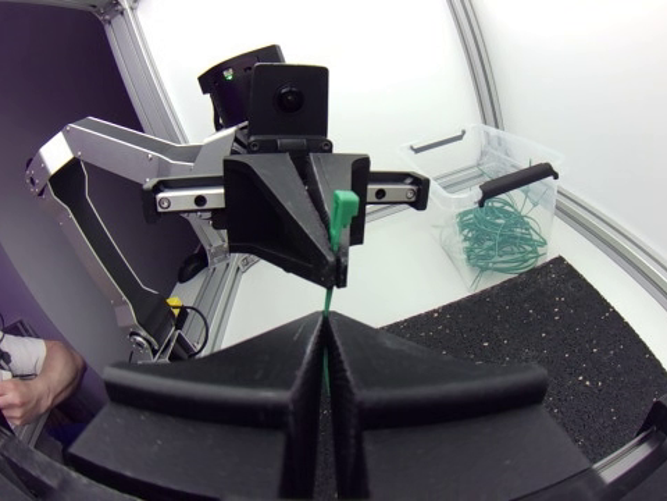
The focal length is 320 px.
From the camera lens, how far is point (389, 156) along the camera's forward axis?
707 mm

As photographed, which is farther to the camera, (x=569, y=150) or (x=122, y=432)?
(x=569, y=150)

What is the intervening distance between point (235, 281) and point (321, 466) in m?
0.490

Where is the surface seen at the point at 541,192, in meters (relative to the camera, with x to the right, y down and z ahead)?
(0.282, -0.074, 0.356)

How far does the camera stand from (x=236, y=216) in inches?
5.78

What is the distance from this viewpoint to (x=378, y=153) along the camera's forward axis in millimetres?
702

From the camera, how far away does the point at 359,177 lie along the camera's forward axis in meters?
0.158

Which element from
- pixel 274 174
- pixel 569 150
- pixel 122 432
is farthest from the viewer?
pixel 569 150

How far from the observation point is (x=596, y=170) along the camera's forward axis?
380 millimetres

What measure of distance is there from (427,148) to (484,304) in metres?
0.323

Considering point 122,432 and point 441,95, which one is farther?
point 441,95

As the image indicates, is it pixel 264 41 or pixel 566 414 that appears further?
pixel 264 41

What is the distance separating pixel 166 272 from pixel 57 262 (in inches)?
33.65

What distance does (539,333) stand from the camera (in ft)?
1.037

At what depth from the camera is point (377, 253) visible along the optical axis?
2.028 feet

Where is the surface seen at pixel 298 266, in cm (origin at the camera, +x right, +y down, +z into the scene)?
(-1.3, 0.6, 11.3)

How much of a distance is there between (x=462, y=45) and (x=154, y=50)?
2.337 ft

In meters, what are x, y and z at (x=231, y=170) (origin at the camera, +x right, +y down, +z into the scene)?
(-0.047, -0.037, 0.138)

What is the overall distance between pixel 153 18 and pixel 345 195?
2.537ft

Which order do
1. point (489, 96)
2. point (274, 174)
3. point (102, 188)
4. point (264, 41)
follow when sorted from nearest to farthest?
point (274, 174) < point (264, 41) < point (489, 96) < point (102, 188)

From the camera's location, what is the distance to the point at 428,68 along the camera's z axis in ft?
1.983

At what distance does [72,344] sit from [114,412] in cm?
157.3

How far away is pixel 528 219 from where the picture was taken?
1.278 ft
